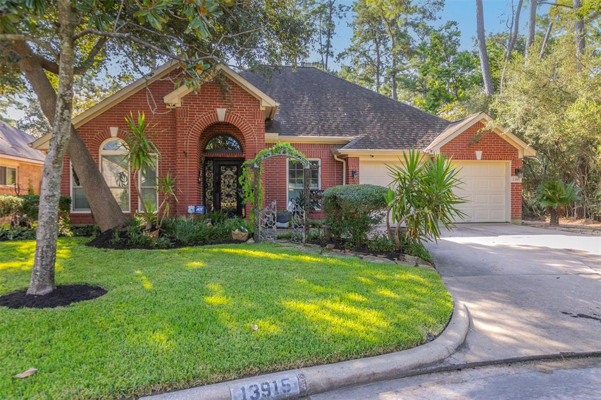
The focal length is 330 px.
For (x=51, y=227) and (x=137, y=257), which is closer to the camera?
(x=51, y=227)

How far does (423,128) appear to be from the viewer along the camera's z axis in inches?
538

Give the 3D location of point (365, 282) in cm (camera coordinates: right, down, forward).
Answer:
(98, 124, 500)

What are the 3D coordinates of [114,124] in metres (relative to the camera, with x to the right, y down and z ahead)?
(-5.94, -2.41, 10.61)

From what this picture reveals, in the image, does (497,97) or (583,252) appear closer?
(583,252)

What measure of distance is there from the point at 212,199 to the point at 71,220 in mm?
4446

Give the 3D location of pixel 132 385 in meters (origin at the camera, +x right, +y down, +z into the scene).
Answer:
(-1.30, 1.43, 2.56)

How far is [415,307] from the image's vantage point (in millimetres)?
4141

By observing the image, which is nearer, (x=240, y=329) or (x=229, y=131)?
(x=240, y=329)

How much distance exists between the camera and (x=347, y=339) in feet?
10.7

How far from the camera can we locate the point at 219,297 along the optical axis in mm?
4293

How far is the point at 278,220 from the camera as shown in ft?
33.9

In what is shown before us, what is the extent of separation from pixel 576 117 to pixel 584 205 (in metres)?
5.42

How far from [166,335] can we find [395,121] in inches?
499

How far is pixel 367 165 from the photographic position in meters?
12.4

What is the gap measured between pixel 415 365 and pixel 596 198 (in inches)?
533

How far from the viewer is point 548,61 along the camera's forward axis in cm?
1151

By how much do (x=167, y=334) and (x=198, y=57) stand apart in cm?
652

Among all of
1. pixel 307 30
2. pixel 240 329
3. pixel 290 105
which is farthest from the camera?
pixel 290 105

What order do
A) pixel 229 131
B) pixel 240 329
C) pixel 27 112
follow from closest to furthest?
pixel 240 329, pixel 229 131, pixel 27 112

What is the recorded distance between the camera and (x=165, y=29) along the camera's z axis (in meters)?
8.46

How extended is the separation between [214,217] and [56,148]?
538cm

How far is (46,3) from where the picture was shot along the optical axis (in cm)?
690
